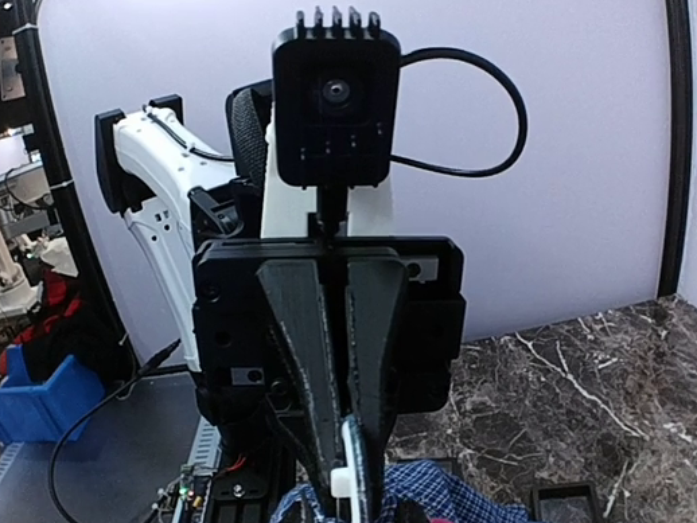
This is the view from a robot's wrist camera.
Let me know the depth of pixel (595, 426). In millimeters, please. about 486 millimeters
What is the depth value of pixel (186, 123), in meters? about 0.608 meters
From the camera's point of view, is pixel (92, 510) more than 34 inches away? nope
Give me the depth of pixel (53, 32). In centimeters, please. about 53.7 centimeters
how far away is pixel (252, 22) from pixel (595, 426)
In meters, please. about 0.687 meters
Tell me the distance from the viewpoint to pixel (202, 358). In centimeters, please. about 16.8 centimeters
